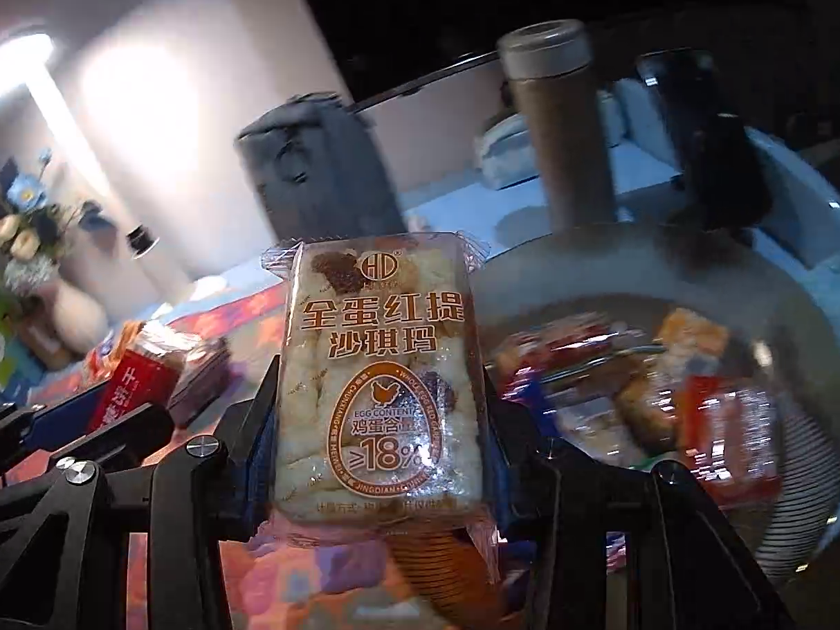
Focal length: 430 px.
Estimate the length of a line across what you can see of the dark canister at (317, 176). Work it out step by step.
Physical size ≈ 8.6 cm
Edge pixels: (259, 200), (380, 152)
Apparent size = √((380 - 259)² + (200 - 152)²) = 130 px
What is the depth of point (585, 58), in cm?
25.5
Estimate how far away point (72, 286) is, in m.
0.632
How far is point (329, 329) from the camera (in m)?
0.105
